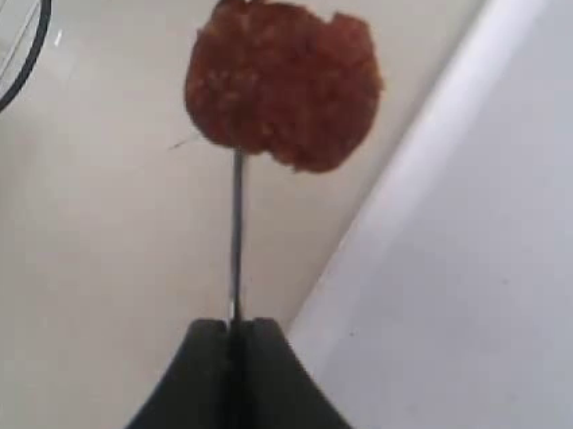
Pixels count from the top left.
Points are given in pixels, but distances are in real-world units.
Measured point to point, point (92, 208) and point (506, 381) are 41.4 cm apart.
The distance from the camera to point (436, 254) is 25.5 cm.
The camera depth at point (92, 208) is 55.6 cm.
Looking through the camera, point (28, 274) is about 62.2 cm away.
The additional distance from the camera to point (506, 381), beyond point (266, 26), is 12.2 cm.
